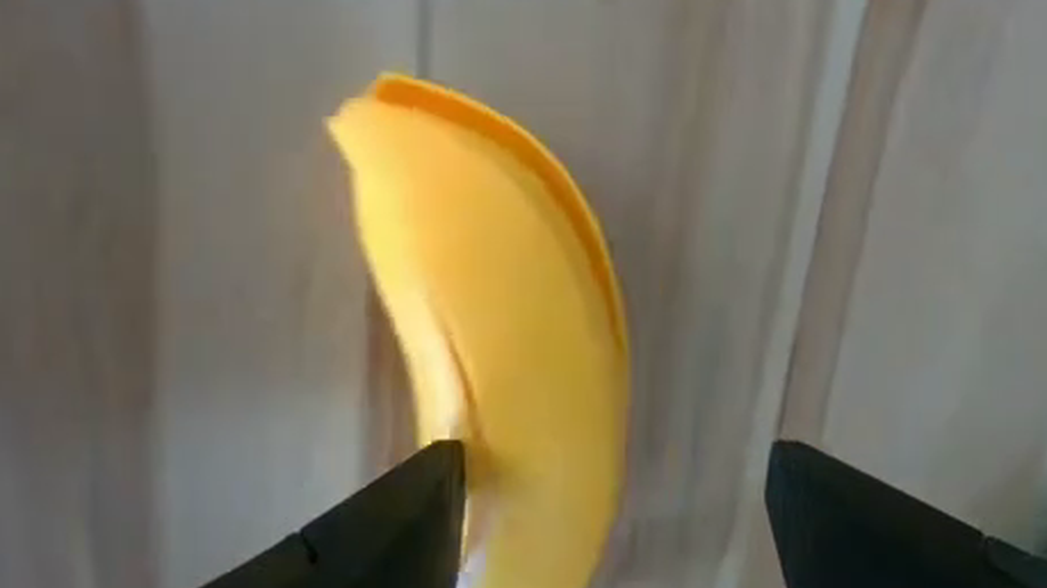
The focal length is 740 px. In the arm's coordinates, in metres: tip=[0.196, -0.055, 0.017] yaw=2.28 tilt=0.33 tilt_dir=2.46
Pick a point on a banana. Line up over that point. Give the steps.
Banana: at (502, 368)
Spot straight below the gripper: (607, 451)
Error right in the picture ≈ -0.017 m
Error up in the picture ≈ 0.016 m
Picture right, in the arm's axes = (cos(yaw), sin(yaw)) = (cos(2.28), sin(2.28)) = (-0.651, 0.759)
Picture up, in the arm's axes = (-sin(yaw), cos(yaw)) = (-0.759, -0.651)
Move = error right × picture right + error up × picture up = -0.017 × (-0.651, 0.759) + 0.016 × (-0.759, -0.651) = (-0.001, -0.023) m
Target = tip + move = (0.196, -0.055) + (-0.001, -0.023) = (0.195, -0.078) m
Length of the move = √((-0.001)² + (-0.023)²) = 0.023 m
Lined up before the move (within 0.02 m)? 0.023 ≥ 0.02, so no
